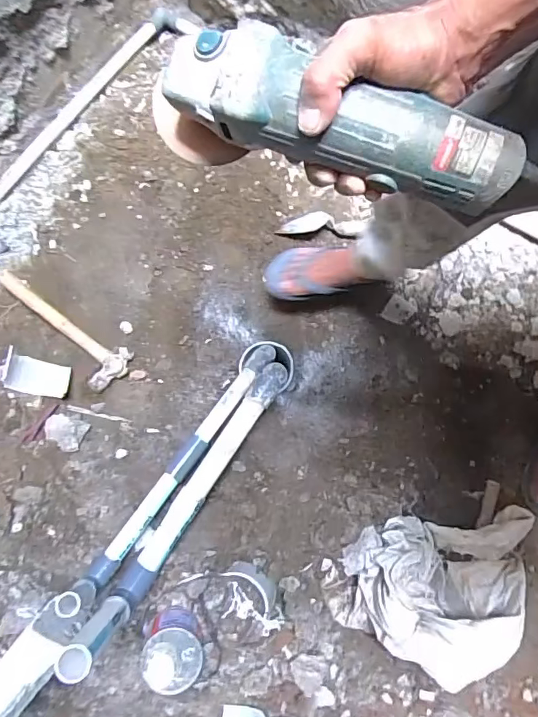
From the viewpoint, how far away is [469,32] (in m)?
0.29

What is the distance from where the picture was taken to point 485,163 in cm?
30.3

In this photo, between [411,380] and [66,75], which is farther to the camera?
[66,75]

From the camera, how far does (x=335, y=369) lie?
1.03m

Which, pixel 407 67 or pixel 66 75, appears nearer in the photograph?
pixel 407 67

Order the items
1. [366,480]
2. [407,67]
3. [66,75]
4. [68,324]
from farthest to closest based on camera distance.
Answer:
[66,75], [68,324], [366,480], [407,67]

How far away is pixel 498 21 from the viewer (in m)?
0.29

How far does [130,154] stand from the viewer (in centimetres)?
116.7

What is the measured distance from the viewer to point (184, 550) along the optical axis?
0.94 m

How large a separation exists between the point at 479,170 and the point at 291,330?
2.531 ft

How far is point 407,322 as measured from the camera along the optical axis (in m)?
1.04

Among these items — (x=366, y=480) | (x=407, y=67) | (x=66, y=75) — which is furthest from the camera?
(x=66, y=75)

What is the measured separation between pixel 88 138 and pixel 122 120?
0.309 ft

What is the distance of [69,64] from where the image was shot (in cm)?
117.8

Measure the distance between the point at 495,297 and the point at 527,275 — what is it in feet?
0.29

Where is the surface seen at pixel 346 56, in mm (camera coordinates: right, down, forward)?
(46, -180, 284)

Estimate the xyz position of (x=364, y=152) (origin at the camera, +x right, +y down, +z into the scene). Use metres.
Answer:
(0.063, -0.135, 0.315)

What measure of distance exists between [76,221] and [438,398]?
0.90 meters

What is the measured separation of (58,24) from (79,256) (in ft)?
1.72

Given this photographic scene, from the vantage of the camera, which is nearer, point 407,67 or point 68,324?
point 407,67

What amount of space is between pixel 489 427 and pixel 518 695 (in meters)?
0.48

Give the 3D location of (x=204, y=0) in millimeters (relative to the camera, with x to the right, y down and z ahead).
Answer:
(-162, -901, 1202)

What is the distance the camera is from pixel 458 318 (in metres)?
1.04
